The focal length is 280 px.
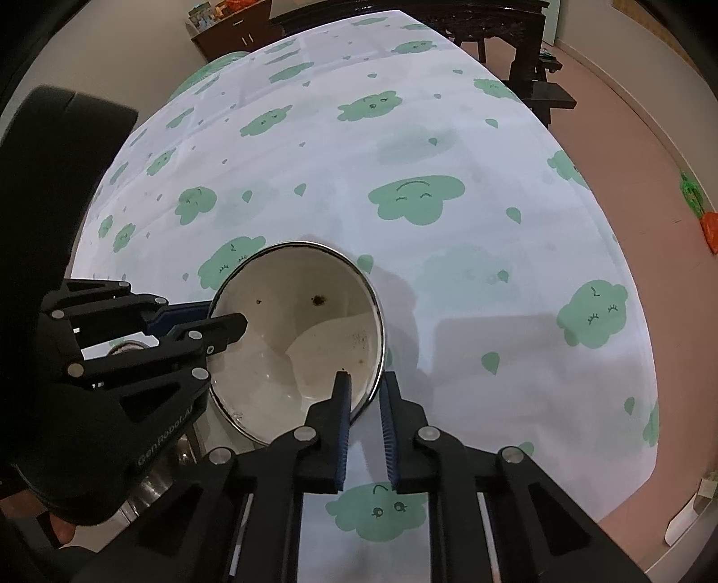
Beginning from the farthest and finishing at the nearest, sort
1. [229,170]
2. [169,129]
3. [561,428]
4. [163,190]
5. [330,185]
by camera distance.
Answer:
1. [169,129]
2. [163,190]
3. [229,170]
4. [330,185]
5. [561,428]

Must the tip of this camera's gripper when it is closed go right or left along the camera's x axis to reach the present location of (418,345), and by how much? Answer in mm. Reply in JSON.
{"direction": "right", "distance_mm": 33}

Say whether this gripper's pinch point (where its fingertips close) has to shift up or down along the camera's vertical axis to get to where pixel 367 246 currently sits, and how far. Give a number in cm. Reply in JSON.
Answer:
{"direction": "up", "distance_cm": 7.9}

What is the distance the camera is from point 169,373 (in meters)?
0.082

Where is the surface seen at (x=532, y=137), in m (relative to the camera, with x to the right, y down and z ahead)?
(0.152, -0.152, 0.175)

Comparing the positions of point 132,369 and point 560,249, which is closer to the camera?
point 132,369

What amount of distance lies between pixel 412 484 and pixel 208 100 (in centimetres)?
56.0

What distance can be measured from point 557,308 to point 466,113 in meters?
0.189

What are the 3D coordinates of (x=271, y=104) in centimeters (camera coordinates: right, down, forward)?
(-11.1, -25.4, 26.0)

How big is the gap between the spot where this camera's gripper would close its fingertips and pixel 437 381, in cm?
5.0

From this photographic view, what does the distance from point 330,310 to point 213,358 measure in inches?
3.09

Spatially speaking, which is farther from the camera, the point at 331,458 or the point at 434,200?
the point at 434,200

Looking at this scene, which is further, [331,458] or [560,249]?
[560,249]

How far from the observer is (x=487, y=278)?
0.161 metres

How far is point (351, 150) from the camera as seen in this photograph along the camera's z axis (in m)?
0.208

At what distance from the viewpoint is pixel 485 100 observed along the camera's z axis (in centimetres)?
19.4

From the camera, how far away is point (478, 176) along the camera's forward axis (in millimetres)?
178

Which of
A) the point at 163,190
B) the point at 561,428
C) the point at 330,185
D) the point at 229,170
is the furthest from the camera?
the point at 163,190

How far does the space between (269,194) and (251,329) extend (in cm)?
12.5

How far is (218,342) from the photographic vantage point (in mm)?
132

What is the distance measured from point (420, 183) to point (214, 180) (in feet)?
0.703

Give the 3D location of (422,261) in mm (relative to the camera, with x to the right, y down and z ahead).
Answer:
(40, -30, 173)

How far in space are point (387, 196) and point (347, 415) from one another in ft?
0.510

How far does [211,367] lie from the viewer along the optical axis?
14.1 centimetres

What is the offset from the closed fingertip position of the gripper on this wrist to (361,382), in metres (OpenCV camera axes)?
(-0.001, 0.007, 0.028)

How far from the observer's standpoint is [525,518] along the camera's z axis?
0.135 ft

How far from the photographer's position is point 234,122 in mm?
269
